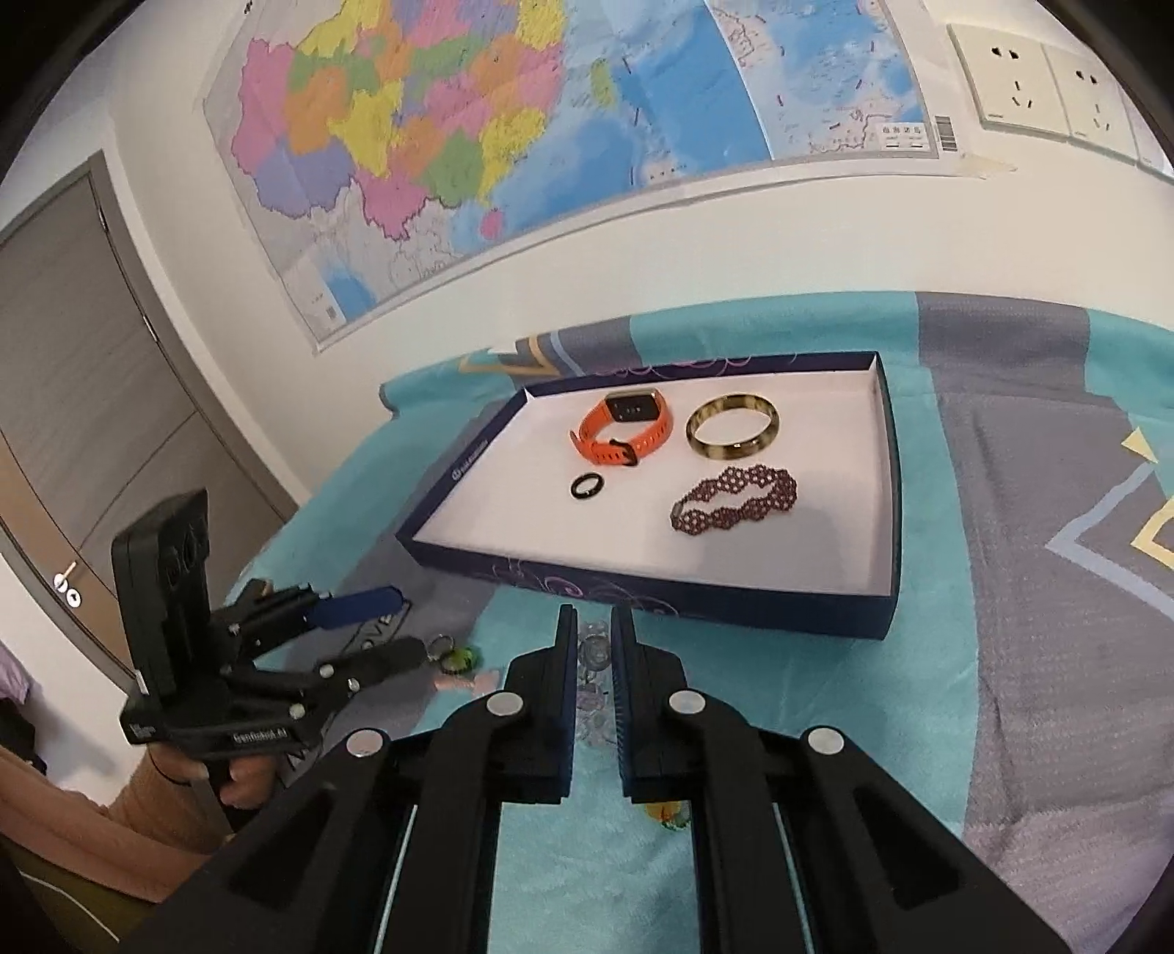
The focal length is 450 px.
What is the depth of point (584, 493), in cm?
29.2
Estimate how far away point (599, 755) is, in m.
0.167
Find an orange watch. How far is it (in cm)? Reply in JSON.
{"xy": [633, 405], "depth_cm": 32.3}
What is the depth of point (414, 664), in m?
0.194
